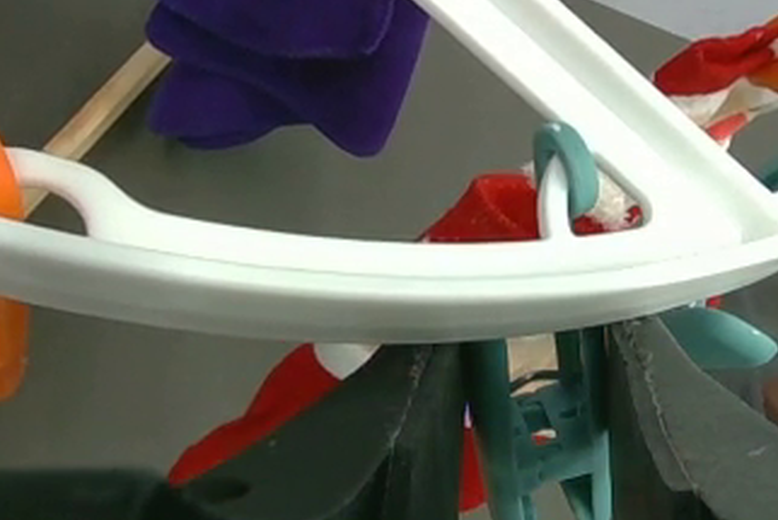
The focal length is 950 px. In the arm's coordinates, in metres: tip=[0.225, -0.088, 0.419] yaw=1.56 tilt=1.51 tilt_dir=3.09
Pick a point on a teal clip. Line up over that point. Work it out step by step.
Teal clip: at (542, 443)
Going straight down, the gripper lands at: (535, 311)
Gap right in the image ≈ -0.002 m
Gap up in the image ≈ -0.023 m
Image right, in the arm's axes = (cos(yaw), sin(yaw)) = (cos(1.56), sin(1.56)) = (0.011, 1.000)
Image up, in the arm's axes = (-sin(yaw), cos(yaw)) = (-1.000, 0.011)
Move = gap right × image right + gap up × image up = -0.002 × (0.011, 1.000) + (-0.023) × (-1.000, 0.011) = (0.023, -0.002) m
Target = tip + move = (0.225, -0.088) + (0.023, -0.002) = (0.248, -0.090) m
Distance to move = √(0.023² + (-0.002)²) = 0.023 m
Already lined up (within 0.02 m)? 0.023 ≥ 0.02, so no
